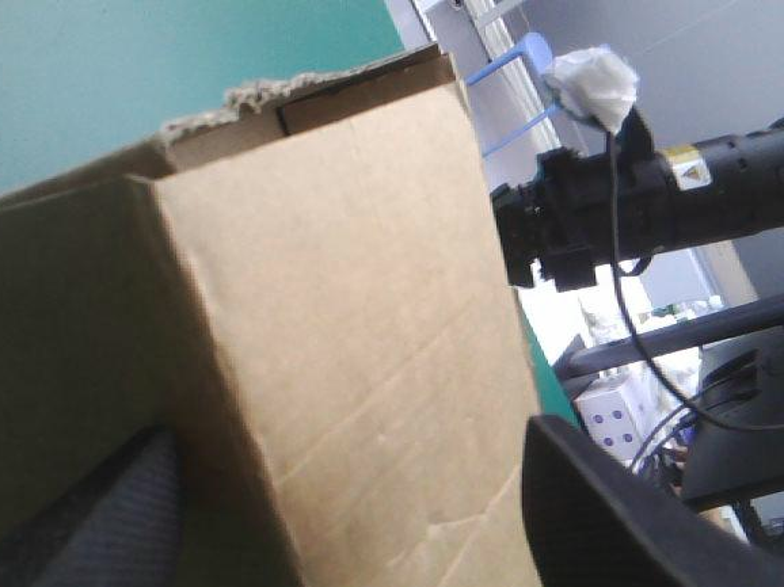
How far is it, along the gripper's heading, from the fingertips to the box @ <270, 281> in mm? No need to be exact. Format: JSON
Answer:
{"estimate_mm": 14}
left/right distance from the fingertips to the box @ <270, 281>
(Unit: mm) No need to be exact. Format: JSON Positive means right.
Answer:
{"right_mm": -15}
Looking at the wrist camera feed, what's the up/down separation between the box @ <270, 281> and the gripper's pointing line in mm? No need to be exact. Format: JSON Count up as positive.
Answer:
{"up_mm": 31}
